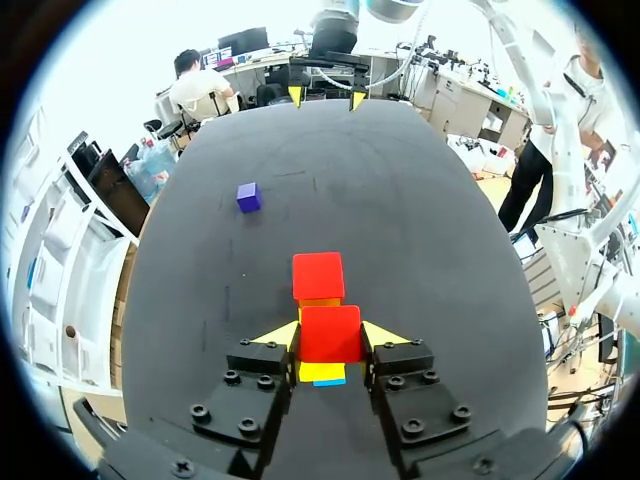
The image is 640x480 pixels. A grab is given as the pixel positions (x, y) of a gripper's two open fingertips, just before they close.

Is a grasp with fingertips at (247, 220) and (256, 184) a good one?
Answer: Yes

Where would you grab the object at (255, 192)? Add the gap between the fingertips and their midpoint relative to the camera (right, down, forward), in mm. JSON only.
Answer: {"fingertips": [[235, 204], [267, 198]], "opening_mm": 53, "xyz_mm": [-122, -68, 310]}

